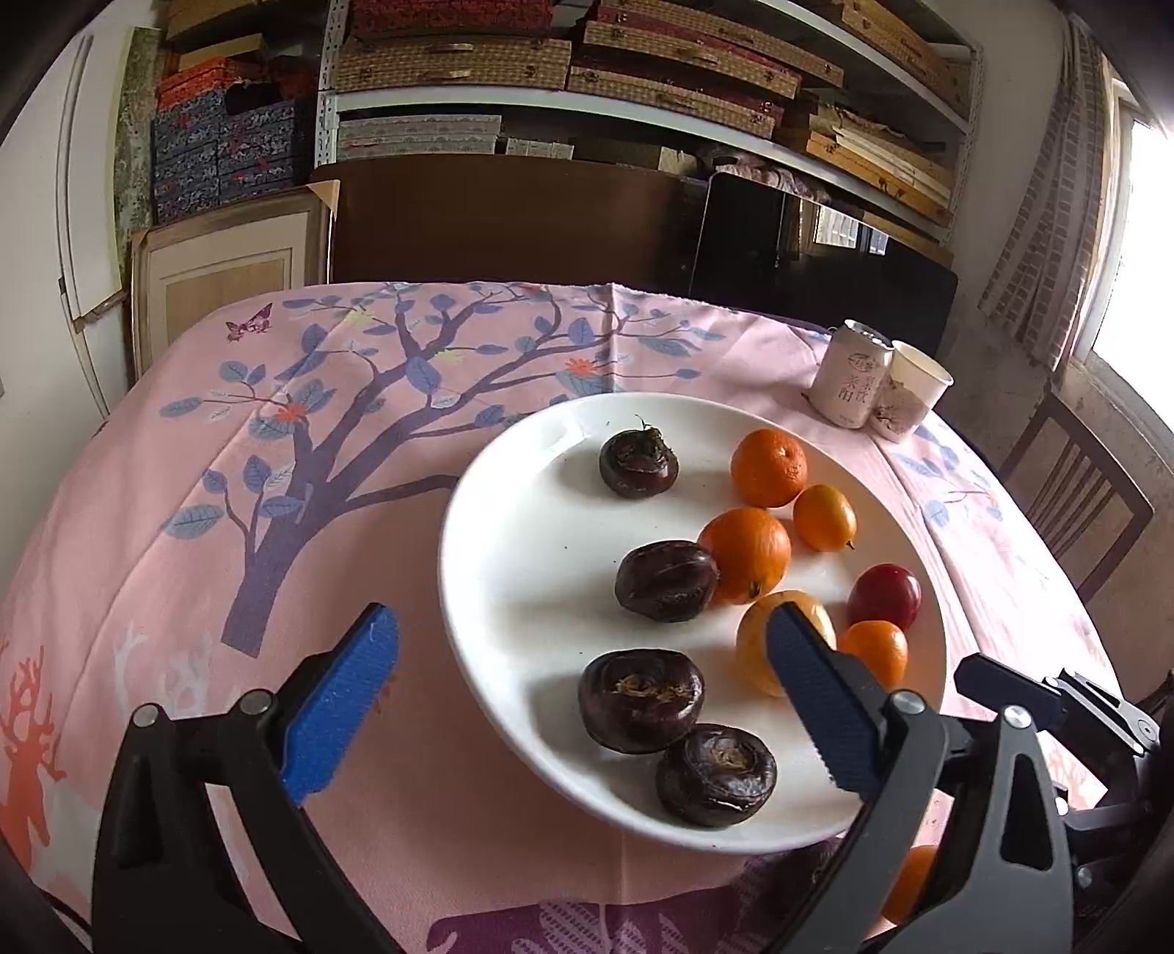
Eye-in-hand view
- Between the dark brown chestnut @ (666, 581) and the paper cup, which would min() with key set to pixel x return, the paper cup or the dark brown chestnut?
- The dark brown chestnut
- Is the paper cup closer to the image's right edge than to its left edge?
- Yes
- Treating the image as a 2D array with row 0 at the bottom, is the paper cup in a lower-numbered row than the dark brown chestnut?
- No
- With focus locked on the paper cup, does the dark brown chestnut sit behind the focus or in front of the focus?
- In front of the focus
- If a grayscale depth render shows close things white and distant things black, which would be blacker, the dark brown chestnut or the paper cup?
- The paper cup
